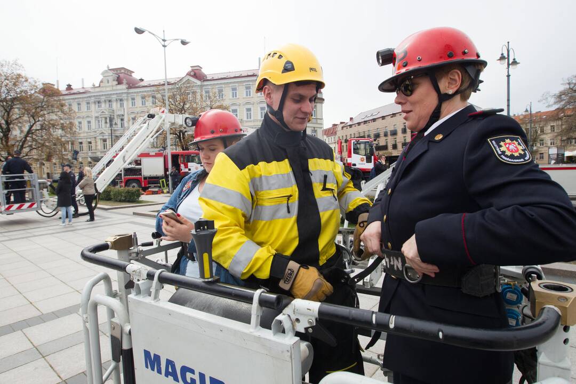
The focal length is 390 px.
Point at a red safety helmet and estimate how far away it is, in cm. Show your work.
Pixel: (429, 54)
Endpoints: (378, 63), (475, 46)
Span in the image = sqrt((475 - 378)**2 + (63 - 46)**2) = 98 px
Actual span ~ 33.2 cm
Distance = focal length * actual span / span in the image = 390 * 33.2 / 98 = 132.1 cm
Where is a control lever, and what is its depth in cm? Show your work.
Pixel: (204, 247)
Endpoints: (202, 219), (206, 280)
Span in the image = sqrt((206 - 202)**2 + (280 - 219)**2) = 61 px
Actual span ~ 18.6 cm
Distance = focal length * actual span / span in the image = 390 * 18.6 / 61 = 118.9 cm
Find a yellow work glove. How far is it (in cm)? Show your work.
Pixel: (305, 282)
Endpoints: (284, 273), (331, 294)
Span in the image = sqrt((331 - 284)**2 + (294 - 273)**2) = 51 px
Actual span ~ 17.7 cm
Distance = focal length * actual span / span in the image = 390 * 17.7 / 51 = 135.4 cm
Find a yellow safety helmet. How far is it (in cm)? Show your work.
Pixel: (289, 66)
Endpoints: (260, 69), (319, 64)
Span in the image = sqrt((319 - 260)**2 + (69 - 64)**2) = 59 px
Actual span ~ 24.1 cm
Distance = focal length * actual span / span in the image = 390 * 24.1 / 59 = 159.3 cm
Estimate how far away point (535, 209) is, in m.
0.96
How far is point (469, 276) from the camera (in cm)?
117.0
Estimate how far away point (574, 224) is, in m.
0.96
